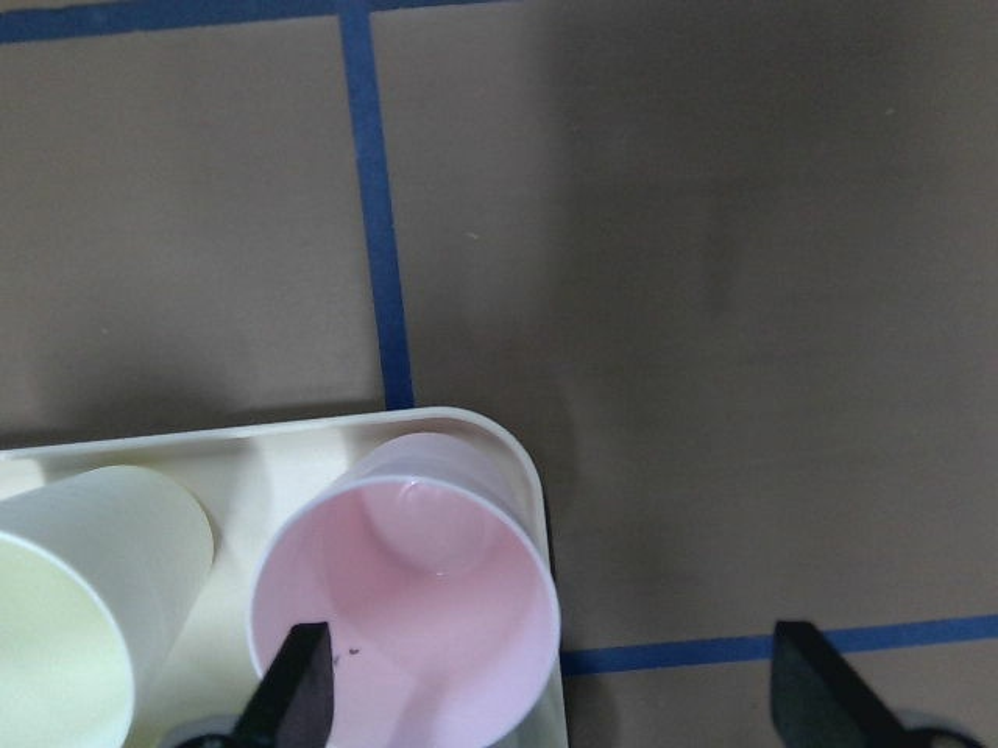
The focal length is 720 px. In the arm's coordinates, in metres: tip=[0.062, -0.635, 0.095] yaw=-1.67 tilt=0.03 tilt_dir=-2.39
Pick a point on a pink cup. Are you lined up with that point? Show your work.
Pink cup: pixel (421, 568)
Spot straight below the gripper: (548, 581)
Offset right in the image ~ -0.041 m
Offset up in the image ~ -0.024 m
Image right, in the arm's axes = (cos(yaw), sin(yaw)) = (cos(-1.67), sin(-1.67)) = (-0.099, -0.995)
Image up, in the arm's axes = (-sin(yaw), cos(yaw)) = (0.995, -0.099)
Move = offset right * image right + offset up * image up = -0.041 * (-0.099, -0.995) + (-0.024) * (0.995, -0.099) = (-0.020, 0.043) m
Target = tip + move = (0.062, -0.635) + (-0.020, 0.043) = (0.042, -0.592) m
Length of the move = sqrt((-0.020)**2 + 0.043**2) = 0.047 m
Lined up (within 0.02 m)? 0.047 >= 0.02, so no
